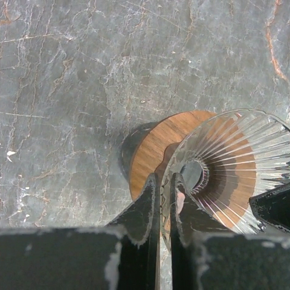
Q1. Which is closer to where the photo was taken from, point (236, 164) or the desk at (30, 91)?
(A) point (236, 164)
(B) the desk at (30, 91)
A1. A

Q2. Give me the depth of point (92, 62).
(A) 7cm
(B) 15cm
(C) 31cm
A2. C

Q3. Could you estimate how far point (152, 44) is from the camera?
(A) 32cm
(B) 9cm
(C) 17cm
A3. A

